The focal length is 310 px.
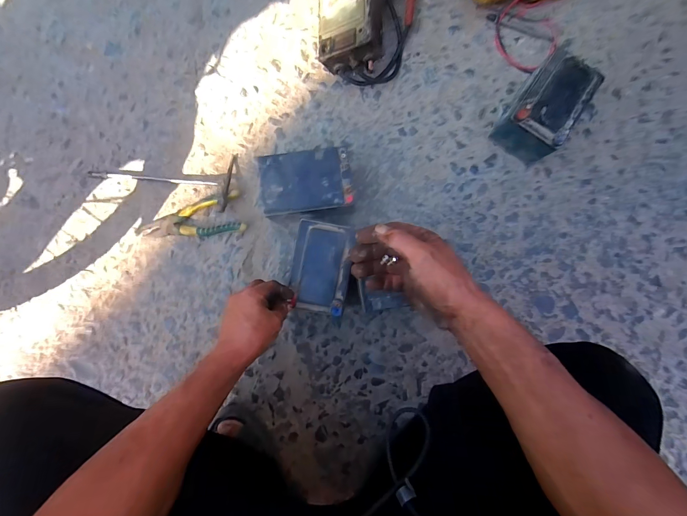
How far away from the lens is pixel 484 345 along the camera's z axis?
289 mm

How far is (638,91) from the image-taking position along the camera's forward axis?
61.9 centimetres

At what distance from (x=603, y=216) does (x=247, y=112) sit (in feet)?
2.374

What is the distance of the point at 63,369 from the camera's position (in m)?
0.602

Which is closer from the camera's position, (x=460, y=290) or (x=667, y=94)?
(x=460, y=290)

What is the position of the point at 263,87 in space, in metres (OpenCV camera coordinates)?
(-0.155, -0.332, 0.612)

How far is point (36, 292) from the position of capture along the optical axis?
24.01 inches

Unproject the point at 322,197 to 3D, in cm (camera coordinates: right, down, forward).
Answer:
(-3.3, -9.6, 49.9)

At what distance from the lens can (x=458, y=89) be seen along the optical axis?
60.9 centimetres

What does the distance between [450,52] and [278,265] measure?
0.532 metres

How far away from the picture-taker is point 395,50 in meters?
0.606

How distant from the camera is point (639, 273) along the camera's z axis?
615 mm

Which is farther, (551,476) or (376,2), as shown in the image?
(376,2)

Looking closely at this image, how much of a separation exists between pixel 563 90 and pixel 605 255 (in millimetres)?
318

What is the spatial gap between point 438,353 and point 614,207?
445 millimetres

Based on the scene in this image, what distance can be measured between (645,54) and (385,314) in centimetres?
71.8

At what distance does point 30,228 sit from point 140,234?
21.5 centimetres

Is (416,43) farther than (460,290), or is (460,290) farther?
(416,43)

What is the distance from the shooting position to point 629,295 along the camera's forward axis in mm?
610

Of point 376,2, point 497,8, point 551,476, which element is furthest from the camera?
point 497,8

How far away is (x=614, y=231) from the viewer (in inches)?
24.10

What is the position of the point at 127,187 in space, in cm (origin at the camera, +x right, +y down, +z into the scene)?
(-42.1, -13.7, 61.1)

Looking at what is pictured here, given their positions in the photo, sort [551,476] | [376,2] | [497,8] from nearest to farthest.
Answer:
1. [551,476]
2. [376,2]
3. [497,8]
